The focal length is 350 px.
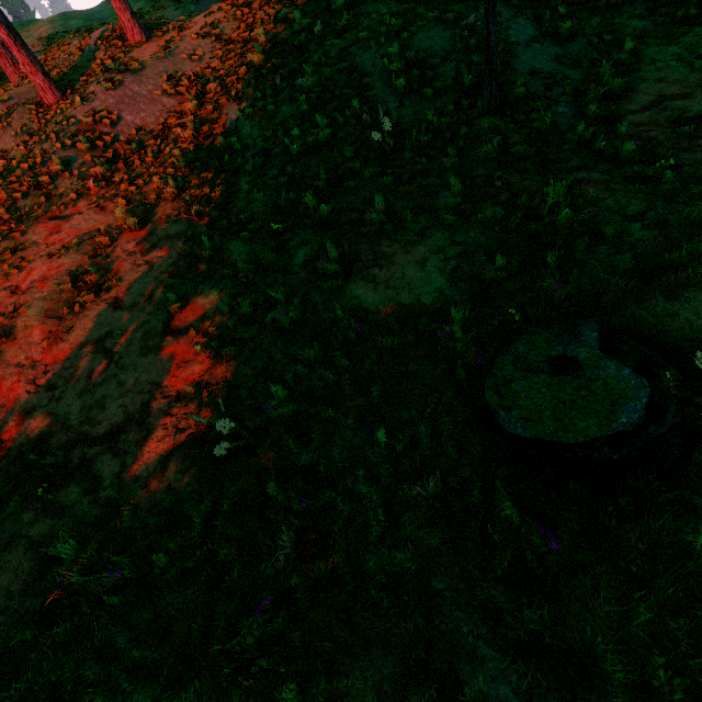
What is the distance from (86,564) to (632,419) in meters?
5.46

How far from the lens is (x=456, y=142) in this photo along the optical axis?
5918 millimetres

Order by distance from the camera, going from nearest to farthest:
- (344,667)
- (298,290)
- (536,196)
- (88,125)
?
(344,667), (536,196), (298,290), (88,125)

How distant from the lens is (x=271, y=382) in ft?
15.1

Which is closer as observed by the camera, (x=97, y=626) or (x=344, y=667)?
(x=344, y=667)

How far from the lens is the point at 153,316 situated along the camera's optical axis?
6520 millimetres

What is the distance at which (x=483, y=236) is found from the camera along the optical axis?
15.5 feet

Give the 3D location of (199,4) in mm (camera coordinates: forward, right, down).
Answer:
(18625, -8061, -18363)

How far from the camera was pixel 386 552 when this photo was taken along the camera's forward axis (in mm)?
3285

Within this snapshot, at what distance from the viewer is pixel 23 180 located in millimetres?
10125

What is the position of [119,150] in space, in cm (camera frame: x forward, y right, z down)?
(1097, -725, -626)

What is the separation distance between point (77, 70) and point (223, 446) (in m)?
20.9

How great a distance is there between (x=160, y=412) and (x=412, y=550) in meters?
4.05

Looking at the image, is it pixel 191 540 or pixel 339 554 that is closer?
pixel 339 554

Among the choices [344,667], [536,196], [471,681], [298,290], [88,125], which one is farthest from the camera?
[88,125]

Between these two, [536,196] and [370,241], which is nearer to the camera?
[536,196]

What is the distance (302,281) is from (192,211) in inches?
160

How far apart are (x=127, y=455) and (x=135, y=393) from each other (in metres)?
1.07

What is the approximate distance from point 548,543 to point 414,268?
11.4 feet

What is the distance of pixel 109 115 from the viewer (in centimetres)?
1115

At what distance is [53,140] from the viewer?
35.4 ft

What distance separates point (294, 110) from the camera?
326 inches

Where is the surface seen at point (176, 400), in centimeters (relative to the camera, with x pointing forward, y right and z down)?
(529, -264, 75)
